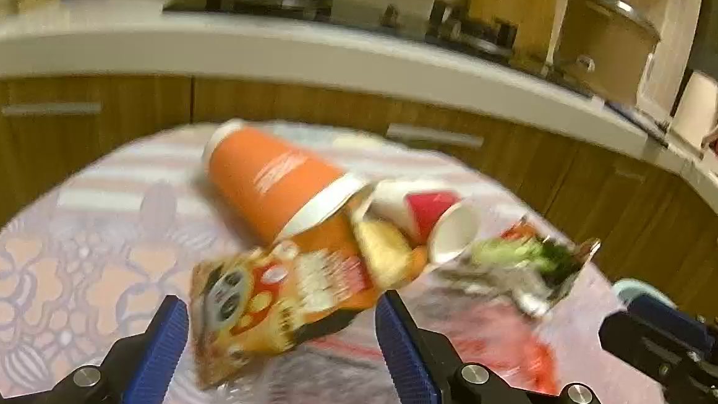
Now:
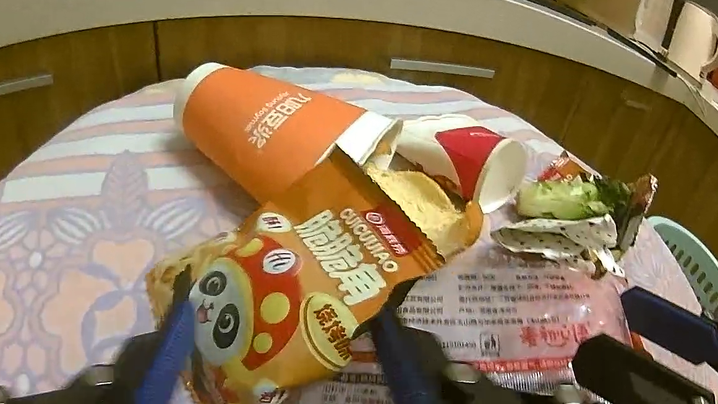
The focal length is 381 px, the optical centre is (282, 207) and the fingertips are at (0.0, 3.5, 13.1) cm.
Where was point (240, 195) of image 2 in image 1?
[245, 227]
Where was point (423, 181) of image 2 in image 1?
[388, 231]
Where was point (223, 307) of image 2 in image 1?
[232, 295]
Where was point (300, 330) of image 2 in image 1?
[270, 313]
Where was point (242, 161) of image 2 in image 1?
[249, 202]
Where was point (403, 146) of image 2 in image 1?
[377, 203]
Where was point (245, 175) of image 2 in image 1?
[251, 213]
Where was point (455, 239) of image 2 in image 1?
[402, 278]
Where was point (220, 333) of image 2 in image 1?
[224, 311]
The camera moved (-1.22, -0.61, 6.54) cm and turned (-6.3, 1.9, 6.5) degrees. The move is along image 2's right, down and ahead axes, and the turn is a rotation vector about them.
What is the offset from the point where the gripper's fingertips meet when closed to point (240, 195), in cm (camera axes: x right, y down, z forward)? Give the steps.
Match in image 1: (245, 227)
Lens distortion: small
Without the rotation = (245, 227) rotated by (6.3, -1.9, -6.5) degrees = (232, 190)
Disparity in x = 232 - 240 = -8 px, too small to triangulate
Estimated depth ≈ 21.0 cm
Right of the camera = (x - centre x) · depth / focal length = (240 - 282) · 21.0 / 381 = -2.3 cm
Down from the camera = (y - centre y) · depth / focal length = (195 - 207) · 21.0 / 381 = -0.7 cm
From the fingertips = (right, down, depth) - fingertips = (-2.3, -0.7, 21.0) - (0.0, 3.5, 13.1) = (-2.3, -4.2, 7.9) cm
If I closed now, would that point be between the fingertips? no
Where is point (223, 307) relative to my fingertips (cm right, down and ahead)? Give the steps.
Match in image 1: (232, 295)
Lens distortion: small
Without the rotation = (232, 295) rotated by (6.3, -1.9, -6.5) degrees = (228, 258)
Disparity in y = 258 - 307 = -49 px
Pixels from centre = 258 - 207 = 51 px
Depth = (focal length · move down - pixels from centre · move ahead) / disparity = (381 · (-0.61) - 51 · 6.54) / (-49) = (-232.41 - 333.54) / (-49) = -565.95 / (-49) = 11.6 cm
Right of the camera ≈ -1.8 cm
Down from the camera ≈ 3.2 cm
From the fingertips = (right, down, depth) - fingertips = (-1.8, 3.2, 11.6) - (0.0, 3.5, 13.1) = (-1.8, -0.3, -1.5) cm
If I closed now, would that point be between the fingertips? yes
